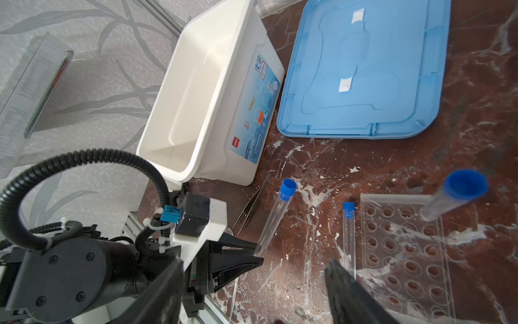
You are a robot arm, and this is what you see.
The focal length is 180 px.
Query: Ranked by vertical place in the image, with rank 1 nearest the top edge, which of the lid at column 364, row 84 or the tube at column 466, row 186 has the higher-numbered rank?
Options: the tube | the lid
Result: the tube
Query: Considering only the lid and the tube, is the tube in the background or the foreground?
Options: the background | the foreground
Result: the foreground
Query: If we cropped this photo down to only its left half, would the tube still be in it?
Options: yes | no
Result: no
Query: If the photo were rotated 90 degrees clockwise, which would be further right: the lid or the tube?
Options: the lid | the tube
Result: the lid
